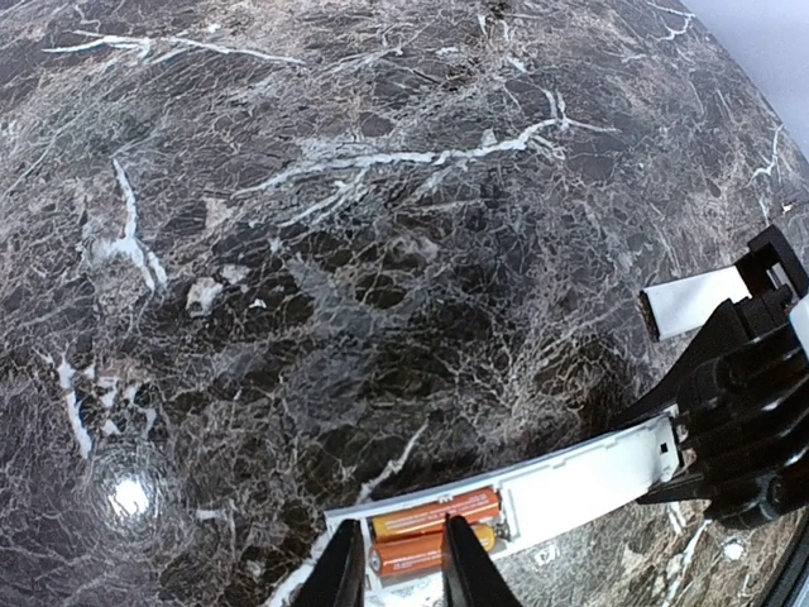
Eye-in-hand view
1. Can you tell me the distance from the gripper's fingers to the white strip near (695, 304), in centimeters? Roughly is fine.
21
